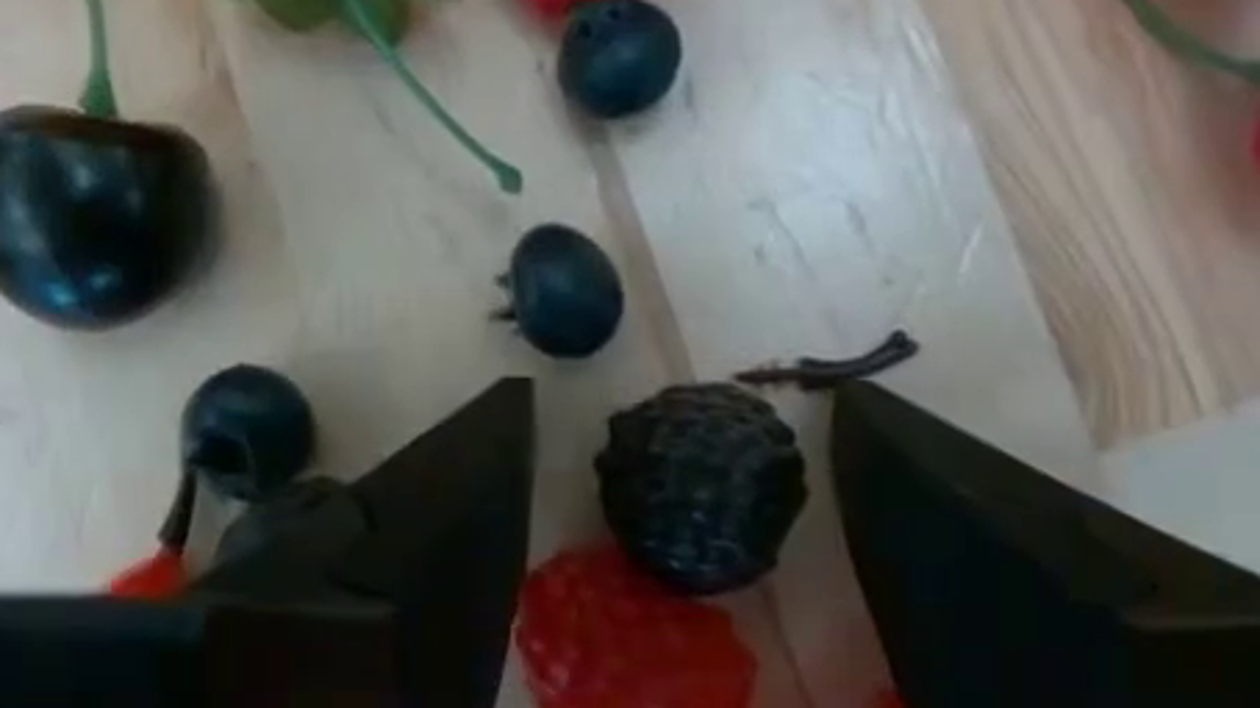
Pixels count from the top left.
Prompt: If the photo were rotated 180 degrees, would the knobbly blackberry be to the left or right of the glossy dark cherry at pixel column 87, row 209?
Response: Left

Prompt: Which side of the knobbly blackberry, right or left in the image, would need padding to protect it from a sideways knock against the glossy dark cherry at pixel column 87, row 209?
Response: Left

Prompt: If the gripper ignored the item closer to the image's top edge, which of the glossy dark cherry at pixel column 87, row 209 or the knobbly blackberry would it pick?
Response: The knobbly blackberry

